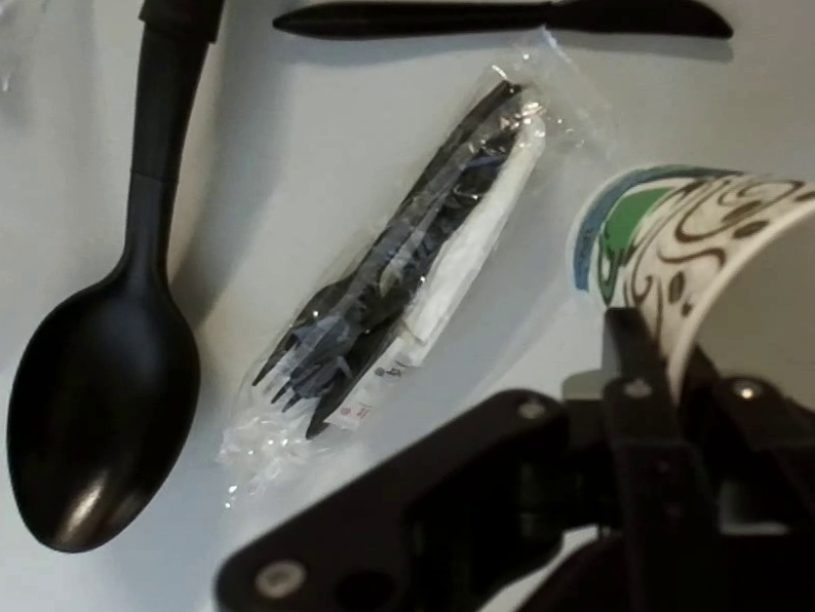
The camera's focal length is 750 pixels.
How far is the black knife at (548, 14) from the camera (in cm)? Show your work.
Actual size ≈ 15.3 cm
Edge pixels: (280, 15), (717, 14)
Size in pixels = √((717 − 280)² + (15 − 14)²) = 437 px
Depth = focal length × actual size ÷ size in pixels = 750 × 15.3 ÷ 437 = 26.3 cm
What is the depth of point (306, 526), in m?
0.094
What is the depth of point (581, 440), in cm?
12.3
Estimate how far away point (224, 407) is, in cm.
30.2
